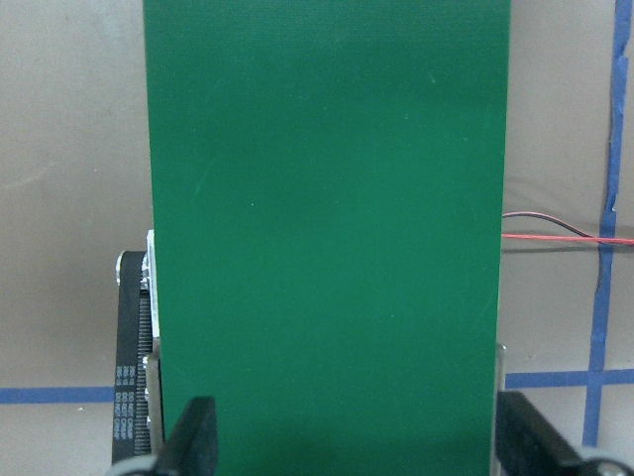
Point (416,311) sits 20 cm from the camera.
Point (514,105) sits 27 cm from the camera.
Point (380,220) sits 19 cm from the camera.
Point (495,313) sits 20 cm from the camera.
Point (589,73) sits 27 cm from the camera.
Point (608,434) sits 29 cm from the camera.
